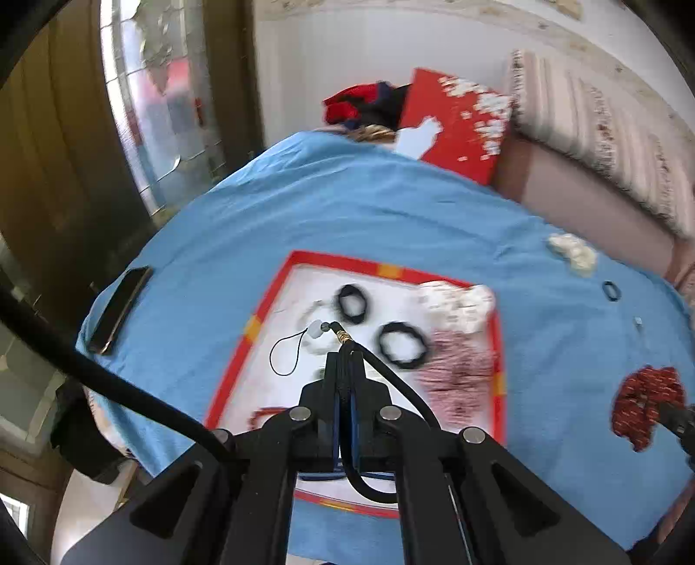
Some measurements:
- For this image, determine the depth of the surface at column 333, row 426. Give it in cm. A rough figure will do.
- 7 centimetres.
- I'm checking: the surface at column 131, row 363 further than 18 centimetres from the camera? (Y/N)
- Y.
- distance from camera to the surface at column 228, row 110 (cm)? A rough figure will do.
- 73 centimetres.
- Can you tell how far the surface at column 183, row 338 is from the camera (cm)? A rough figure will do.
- 27 centimetres.
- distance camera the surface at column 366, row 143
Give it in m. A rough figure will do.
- 0.58 metres.
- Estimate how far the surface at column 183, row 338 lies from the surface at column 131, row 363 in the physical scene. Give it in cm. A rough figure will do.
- 9 centimetres.
